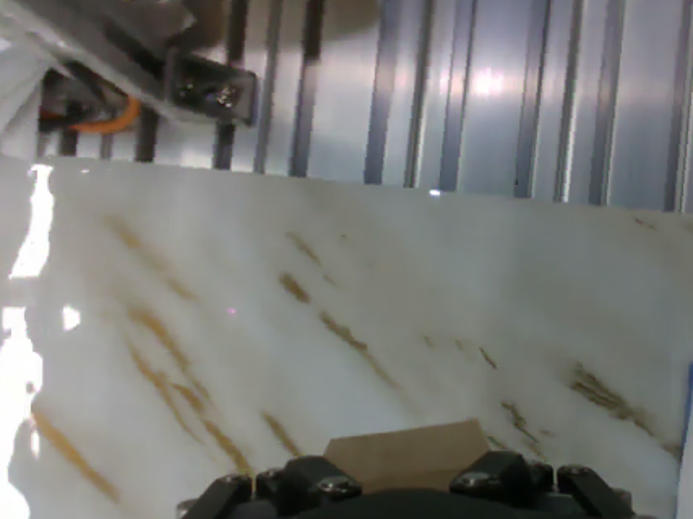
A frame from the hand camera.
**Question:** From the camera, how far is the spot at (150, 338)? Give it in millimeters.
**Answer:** approx. 381 millimeters

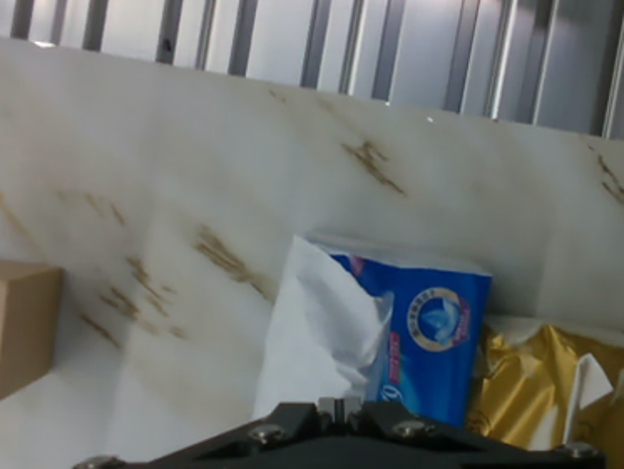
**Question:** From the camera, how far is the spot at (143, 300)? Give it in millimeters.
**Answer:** approx. 416 millimeters

